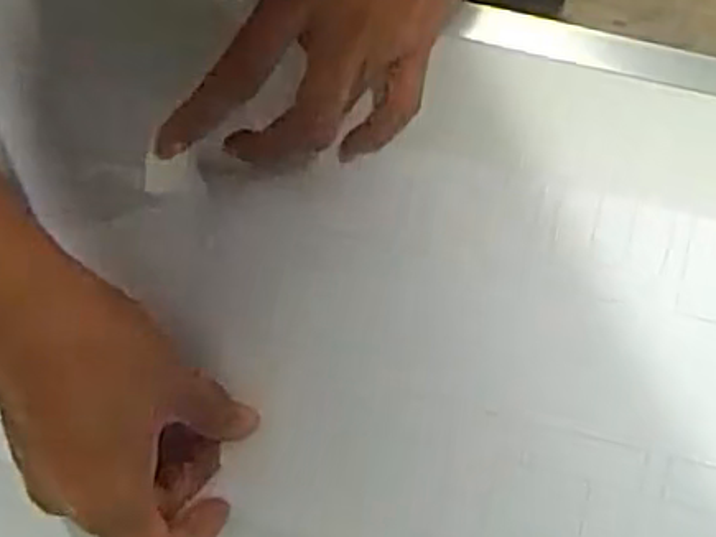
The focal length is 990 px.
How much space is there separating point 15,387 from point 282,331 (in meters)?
0.144

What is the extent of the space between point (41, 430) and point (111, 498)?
0.039 meters

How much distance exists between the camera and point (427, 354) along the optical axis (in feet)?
1.588

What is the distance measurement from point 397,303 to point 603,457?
0.398 feet

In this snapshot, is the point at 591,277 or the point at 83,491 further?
the point at 591,277

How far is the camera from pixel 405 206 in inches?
19.23

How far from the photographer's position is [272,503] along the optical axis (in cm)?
46.5

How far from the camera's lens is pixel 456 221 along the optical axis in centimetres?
48.8

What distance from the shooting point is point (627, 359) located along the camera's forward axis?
47.2 cm

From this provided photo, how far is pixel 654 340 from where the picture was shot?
1.549ft

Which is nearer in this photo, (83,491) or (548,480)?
(83,491)

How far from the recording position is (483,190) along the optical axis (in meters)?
0.486

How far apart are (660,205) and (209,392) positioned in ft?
0.756

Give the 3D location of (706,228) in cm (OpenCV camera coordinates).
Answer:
(16.7, -1.9, 47.6)

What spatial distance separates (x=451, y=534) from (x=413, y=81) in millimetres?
210

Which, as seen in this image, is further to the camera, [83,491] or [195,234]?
[195,234]

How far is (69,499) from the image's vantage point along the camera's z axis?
377 mm

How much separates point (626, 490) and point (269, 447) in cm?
16.8

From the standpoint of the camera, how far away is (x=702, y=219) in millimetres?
476

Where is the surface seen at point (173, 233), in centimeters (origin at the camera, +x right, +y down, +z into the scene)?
(-8.7, -1.7, 46.8)

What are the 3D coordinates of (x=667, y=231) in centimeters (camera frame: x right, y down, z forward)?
(14.8, -1.8, 47.5)
